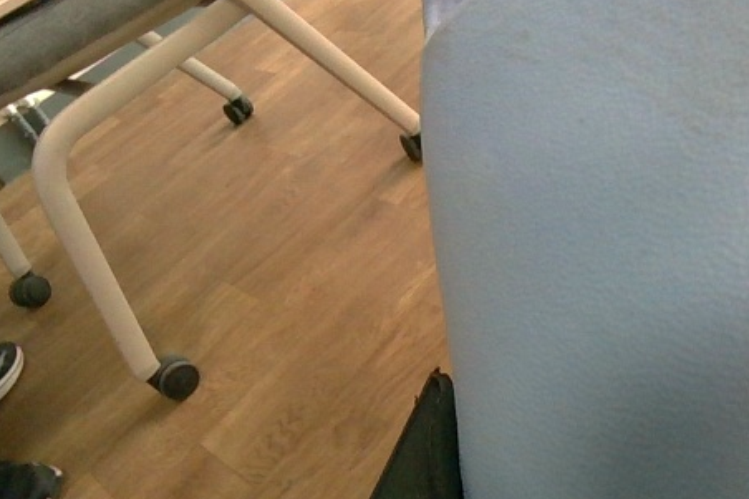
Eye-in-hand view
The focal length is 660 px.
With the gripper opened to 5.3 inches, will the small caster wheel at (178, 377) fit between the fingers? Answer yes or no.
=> yes
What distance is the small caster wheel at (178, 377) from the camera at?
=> 0.858 meters
